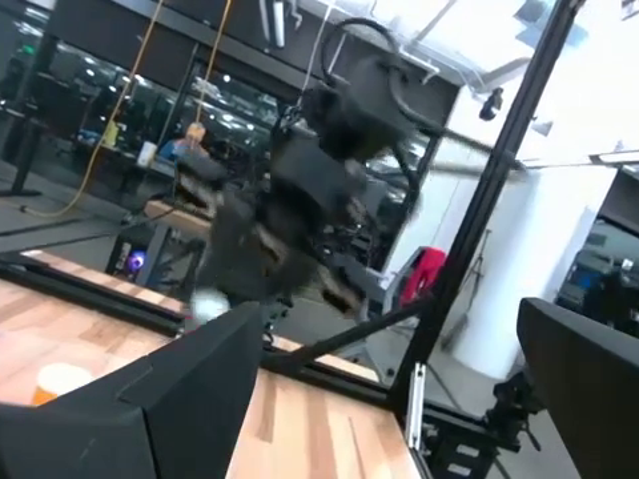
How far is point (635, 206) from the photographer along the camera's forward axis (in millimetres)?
4663

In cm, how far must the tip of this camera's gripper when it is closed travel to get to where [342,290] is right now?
23.0

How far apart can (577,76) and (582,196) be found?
126.3cm

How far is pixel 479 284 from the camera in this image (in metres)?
4.593

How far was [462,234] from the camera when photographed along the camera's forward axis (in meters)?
0.804

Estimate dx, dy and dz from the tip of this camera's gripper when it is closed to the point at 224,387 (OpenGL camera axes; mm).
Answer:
(-36, -8, 24)

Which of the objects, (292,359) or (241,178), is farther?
(292,359)

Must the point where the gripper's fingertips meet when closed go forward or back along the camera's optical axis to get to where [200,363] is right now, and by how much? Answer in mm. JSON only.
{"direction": "back", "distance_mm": 34}

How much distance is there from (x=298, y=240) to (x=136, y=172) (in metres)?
4.256

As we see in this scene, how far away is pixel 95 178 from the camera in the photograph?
162.70 inches

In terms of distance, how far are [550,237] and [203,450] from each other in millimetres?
4753

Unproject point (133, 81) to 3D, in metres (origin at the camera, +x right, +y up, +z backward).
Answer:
(-1.746, 1.489, -4.195)

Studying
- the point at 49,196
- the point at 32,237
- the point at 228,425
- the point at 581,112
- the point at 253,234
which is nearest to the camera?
the point at 228,425

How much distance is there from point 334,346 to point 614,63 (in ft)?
11.635

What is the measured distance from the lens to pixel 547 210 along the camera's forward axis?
13.854 feet

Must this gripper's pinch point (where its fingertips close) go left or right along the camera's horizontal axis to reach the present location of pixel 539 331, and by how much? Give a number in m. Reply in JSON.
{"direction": "right", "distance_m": 0.031}

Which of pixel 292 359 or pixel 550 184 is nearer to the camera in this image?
pixel 292 359

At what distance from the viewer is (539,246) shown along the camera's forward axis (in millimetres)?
4235

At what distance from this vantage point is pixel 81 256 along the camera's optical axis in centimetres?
325.6

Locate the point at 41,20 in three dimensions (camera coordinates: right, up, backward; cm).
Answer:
(-255.2, 201.9, -414.8)

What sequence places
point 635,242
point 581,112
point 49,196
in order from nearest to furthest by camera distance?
point 581,112, point 49,196, point 635,242

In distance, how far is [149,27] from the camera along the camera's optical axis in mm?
4214

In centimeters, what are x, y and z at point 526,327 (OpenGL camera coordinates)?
(5.0, -2.1, -10.0)

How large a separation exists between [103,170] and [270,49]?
200.1 centimetres

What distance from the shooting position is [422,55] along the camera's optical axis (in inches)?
182.95

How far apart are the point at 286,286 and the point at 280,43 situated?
4581mm

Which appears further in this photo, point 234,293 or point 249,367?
point 234,293
